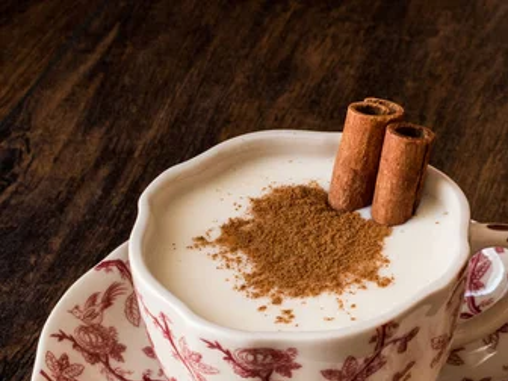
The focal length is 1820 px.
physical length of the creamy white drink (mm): 86
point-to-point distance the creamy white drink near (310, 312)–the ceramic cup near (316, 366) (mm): 18
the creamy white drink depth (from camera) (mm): 485
